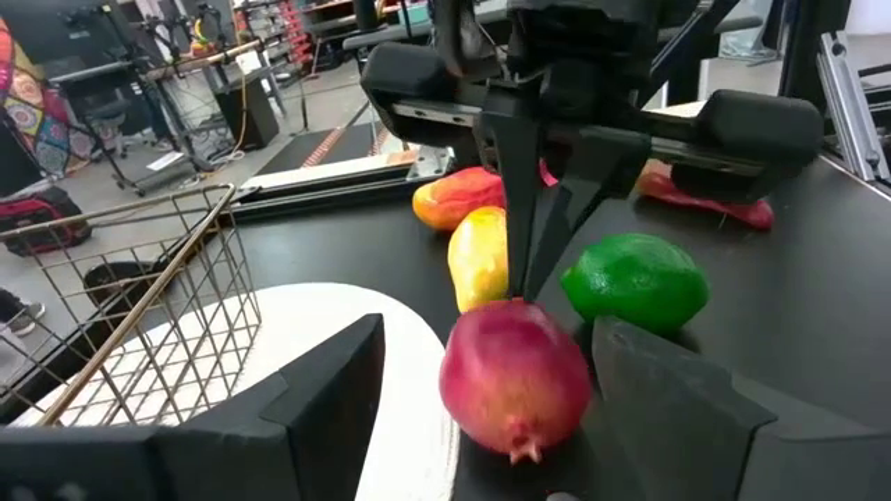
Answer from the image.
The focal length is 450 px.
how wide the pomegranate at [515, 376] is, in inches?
Approximately 2.9 inches.
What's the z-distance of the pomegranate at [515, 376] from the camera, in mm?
Approximately 198 millimeters.
